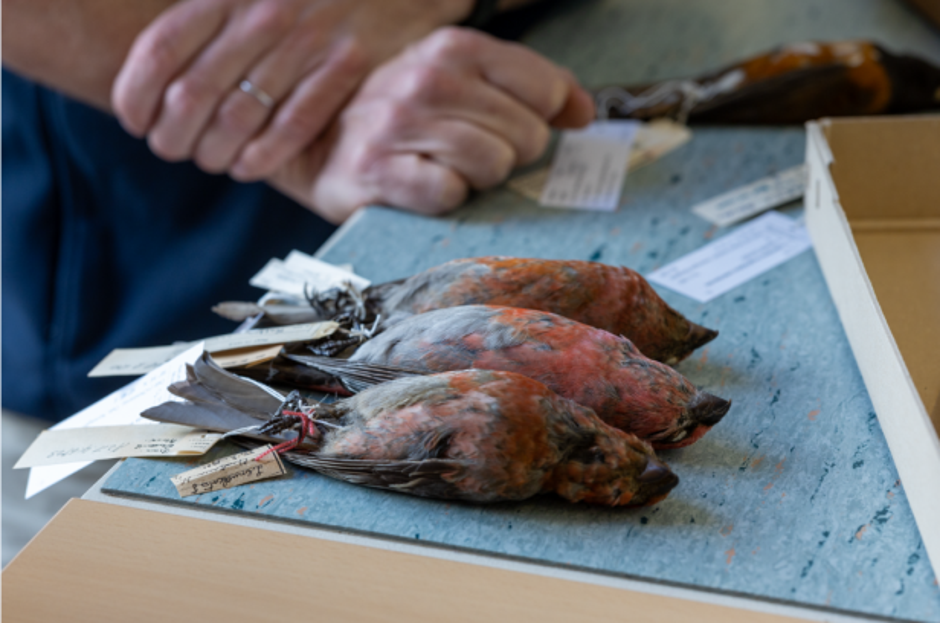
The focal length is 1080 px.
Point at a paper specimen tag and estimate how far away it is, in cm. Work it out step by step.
Position in the image: (211, 344)
Edge pixels: (89, 374), (336, 326)
Size in the image = √((336 - 89)² + (374 - 326)²) = 252 px
Real size ≈ 9.0 cm
Depth = focal length × real size / size in the image = 1080 × 9.0 / 252 = 38.6 cm
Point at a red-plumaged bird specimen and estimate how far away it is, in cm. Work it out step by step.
Position in the image: (460, 440)
Edge pixels: (144, 413), (675, 477)
Size in the image = √((675 - 144)² + (477 - 413)²) = 535 px
Real size ≈ 14.9 cm
Depth = focal length × real size / size in the image = 1080 × 14.9 / 535 = 30.1 cm
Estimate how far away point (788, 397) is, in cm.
35.6
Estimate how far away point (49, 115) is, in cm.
54.6
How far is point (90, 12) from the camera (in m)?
0.504
